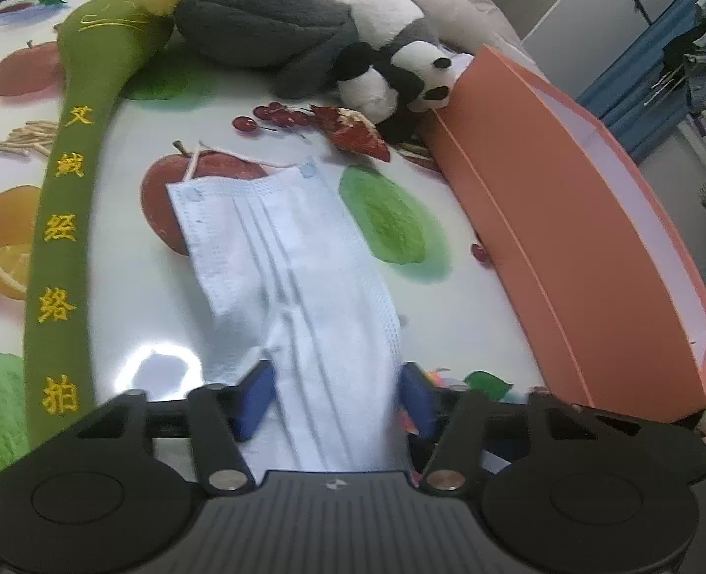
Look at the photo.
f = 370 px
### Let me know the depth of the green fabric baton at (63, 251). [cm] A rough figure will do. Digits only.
12

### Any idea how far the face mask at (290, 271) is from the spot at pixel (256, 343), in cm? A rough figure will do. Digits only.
4

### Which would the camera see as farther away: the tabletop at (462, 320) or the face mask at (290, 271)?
tabletop

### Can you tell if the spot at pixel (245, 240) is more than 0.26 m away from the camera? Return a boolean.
False

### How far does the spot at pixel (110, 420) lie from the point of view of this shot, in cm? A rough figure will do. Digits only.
7

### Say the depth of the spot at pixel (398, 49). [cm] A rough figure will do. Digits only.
28

